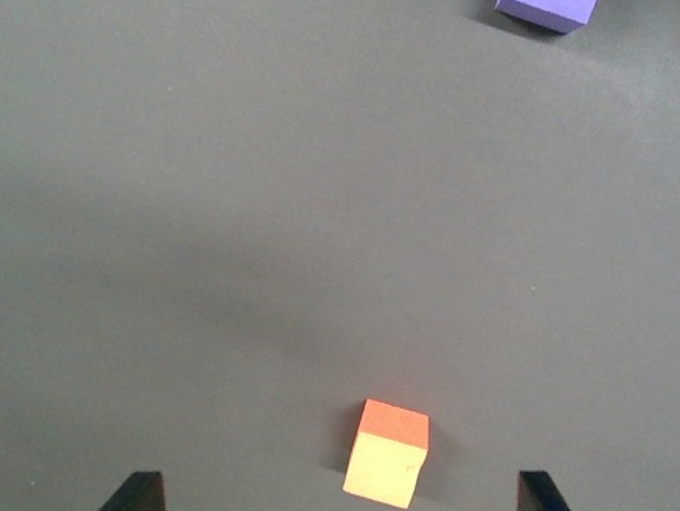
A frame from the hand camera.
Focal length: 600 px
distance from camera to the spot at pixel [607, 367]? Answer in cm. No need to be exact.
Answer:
About 52 cm.
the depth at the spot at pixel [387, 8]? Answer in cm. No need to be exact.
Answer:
About 48 cm.
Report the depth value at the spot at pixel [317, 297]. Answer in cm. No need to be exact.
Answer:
About 54 cm.
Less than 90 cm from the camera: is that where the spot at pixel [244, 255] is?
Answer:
Yes.
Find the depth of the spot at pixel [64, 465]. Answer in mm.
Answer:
About 620 mm.
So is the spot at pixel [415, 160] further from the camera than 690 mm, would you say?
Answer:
No.
